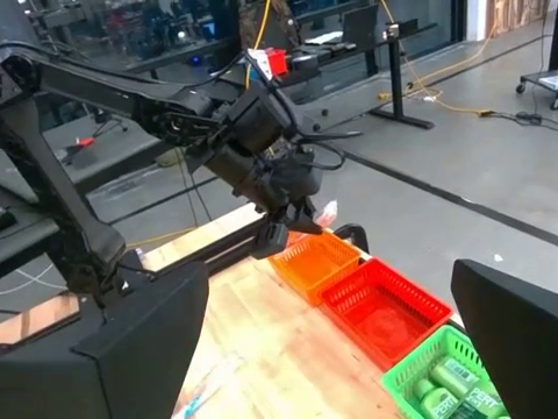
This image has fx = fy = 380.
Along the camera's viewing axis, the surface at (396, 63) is 2.92m out.
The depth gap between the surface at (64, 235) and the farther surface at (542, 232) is 1.18m.
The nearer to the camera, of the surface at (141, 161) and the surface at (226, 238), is the surface at (226, 238).
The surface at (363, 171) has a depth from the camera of 2.71m.
